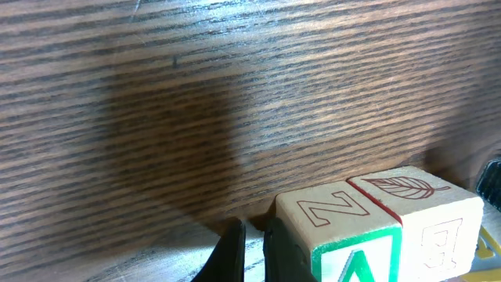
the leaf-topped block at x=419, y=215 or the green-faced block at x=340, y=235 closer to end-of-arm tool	green-faced block
